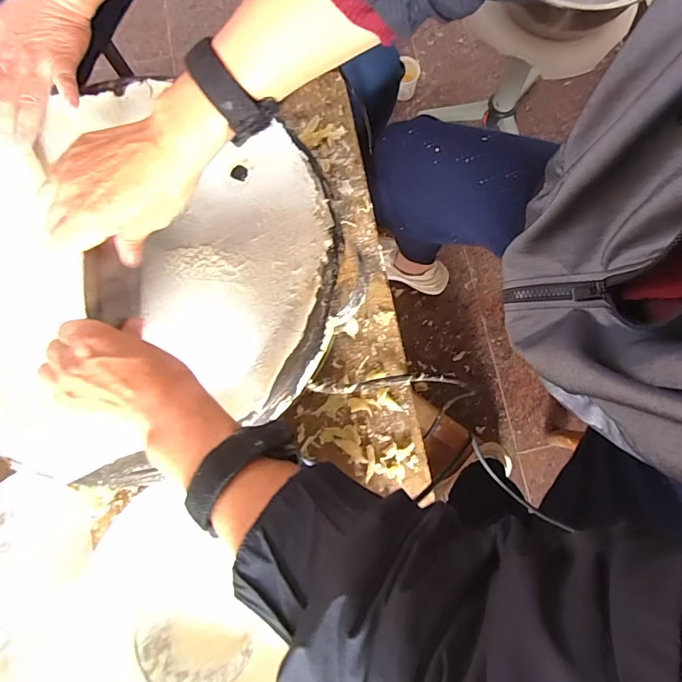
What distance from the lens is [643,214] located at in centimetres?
21.5

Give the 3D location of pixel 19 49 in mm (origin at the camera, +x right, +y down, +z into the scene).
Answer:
(-287, -265, 404)

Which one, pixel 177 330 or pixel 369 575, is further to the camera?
pixel 177 330

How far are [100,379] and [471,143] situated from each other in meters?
0.429

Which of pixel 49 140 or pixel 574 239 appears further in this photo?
pixel 49 140

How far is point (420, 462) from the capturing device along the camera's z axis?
51.9 cm

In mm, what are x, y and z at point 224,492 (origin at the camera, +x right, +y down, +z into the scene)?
(-59, 78, 256)

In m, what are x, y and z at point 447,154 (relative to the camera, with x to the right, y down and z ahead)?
(0.126, -0.218, 0.478)

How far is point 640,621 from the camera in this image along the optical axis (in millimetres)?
139

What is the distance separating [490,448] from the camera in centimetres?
83.1

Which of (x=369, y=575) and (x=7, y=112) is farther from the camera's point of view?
(x=7, y=112)

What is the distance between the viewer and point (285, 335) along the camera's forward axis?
39.9cm

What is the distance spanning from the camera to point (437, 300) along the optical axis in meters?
0.985

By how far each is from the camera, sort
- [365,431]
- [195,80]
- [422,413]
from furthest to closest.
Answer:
[422,413], [365,431], [195,80]

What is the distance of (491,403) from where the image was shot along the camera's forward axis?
0.962m

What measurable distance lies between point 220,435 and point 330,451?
0.914 feet

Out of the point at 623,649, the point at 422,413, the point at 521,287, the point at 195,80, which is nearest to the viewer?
the point at 623,649

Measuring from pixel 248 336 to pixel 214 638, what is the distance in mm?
326

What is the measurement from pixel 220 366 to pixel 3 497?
27.7 cm

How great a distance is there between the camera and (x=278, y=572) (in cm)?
21.8

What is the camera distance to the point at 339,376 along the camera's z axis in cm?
53.5

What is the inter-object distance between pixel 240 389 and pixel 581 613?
0.299 m

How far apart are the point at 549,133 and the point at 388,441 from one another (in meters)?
0.921
